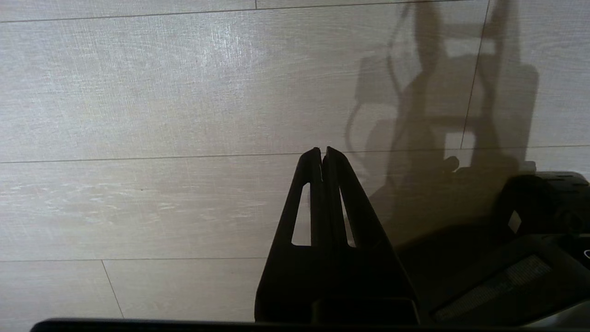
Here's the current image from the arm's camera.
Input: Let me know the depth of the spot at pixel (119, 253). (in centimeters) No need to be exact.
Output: 55
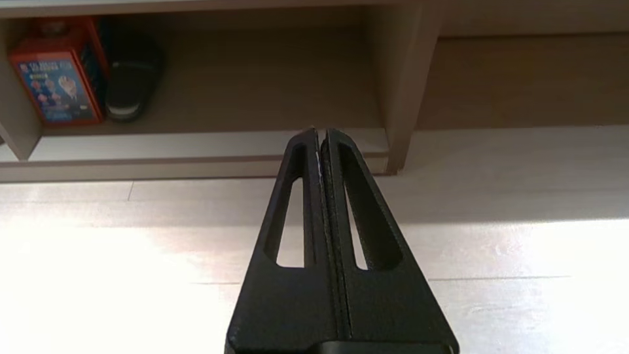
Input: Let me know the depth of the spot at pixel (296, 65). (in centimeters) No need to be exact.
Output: 109
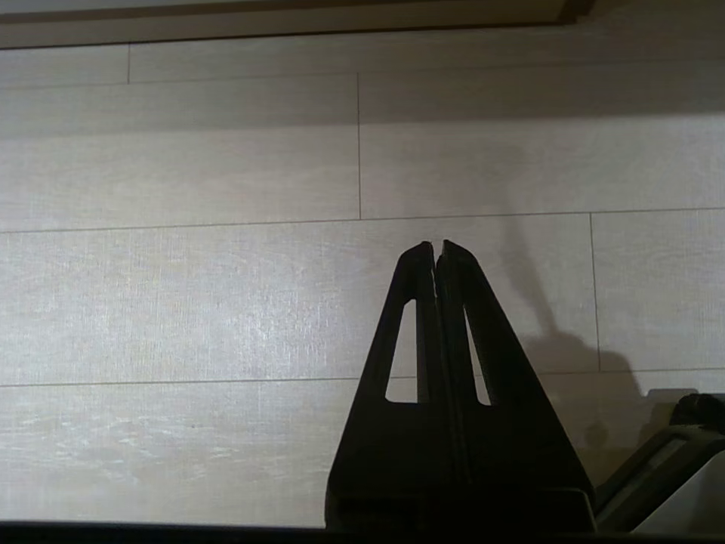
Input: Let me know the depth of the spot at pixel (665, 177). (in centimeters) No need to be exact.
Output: 59
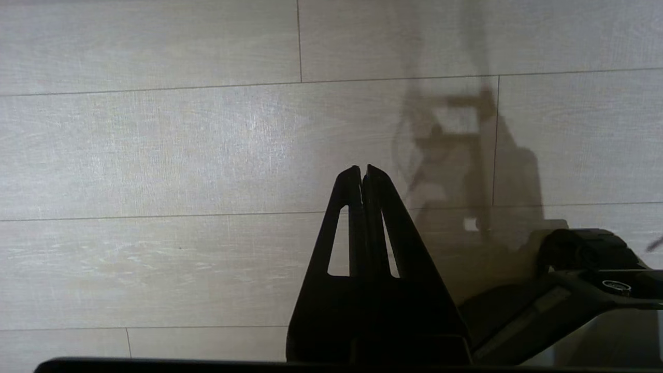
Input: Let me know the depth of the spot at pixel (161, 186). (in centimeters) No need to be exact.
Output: 54
